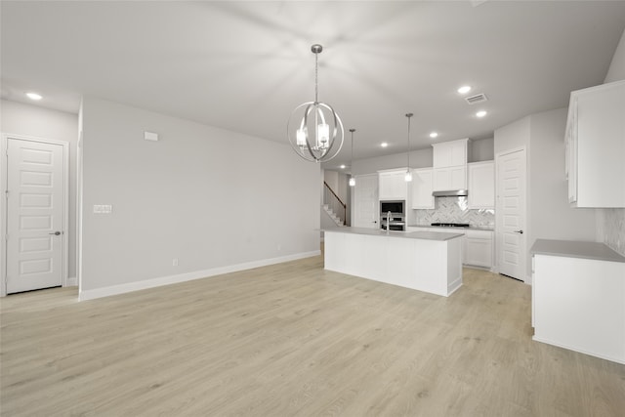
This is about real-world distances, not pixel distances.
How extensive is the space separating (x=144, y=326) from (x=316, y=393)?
2.33 meters

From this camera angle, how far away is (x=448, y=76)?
337 cm

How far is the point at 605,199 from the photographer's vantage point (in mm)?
2342

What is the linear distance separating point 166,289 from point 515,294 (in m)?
5.82

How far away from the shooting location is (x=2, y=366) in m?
2.32

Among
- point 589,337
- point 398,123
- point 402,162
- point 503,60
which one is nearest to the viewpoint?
point 589,337

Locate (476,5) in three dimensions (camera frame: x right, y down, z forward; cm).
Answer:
(134, -166, 213)

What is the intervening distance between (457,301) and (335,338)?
2.23 metres

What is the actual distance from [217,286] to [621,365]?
504 centimetres

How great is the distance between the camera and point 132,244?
14.6 ft

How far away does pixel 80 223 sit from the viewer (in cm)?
402

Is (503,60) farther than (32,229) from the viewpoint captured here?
No

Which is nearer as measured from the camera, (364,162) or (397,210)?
(397,210)

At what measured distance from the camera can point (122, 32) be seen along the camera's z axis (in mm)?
2576

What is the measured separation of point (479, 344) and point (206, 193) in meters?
5.05

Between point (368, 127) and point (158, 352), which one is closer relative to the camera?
point (158, 352)

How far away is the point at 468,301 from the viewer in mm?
3900

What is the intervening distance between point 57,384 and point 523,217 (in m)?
6.72

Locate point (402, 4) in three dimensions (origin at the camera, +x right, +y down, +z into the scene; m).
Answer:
(0.76, -1.71, 2.18)

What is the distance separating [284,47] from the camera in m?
2.78

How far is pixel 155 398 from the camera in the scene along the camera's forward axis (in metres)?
1.91

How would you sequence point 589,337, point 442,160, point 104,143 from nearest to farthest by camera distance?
point 589,337, point 104,143, point 442,160

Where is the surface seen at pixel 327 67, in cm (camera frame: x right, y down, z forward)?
(18, -172, 318)
